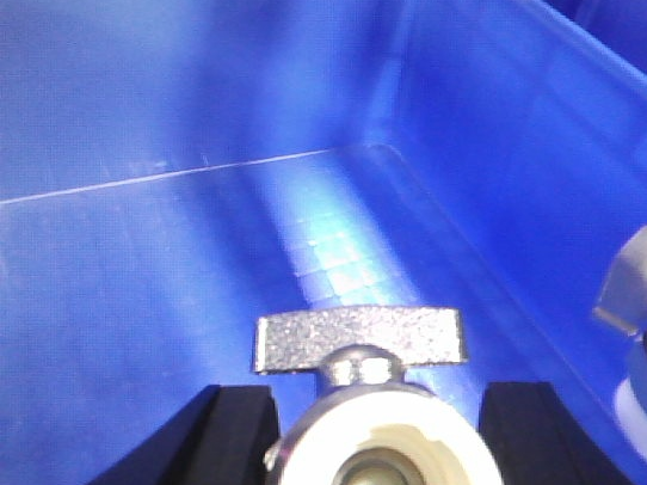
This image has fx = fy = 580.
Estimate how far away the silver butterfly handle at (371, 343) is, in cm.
10.8
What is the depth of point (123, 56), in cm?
32.4
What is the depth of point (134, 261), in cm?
33.7
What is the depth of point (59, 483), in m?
0.255
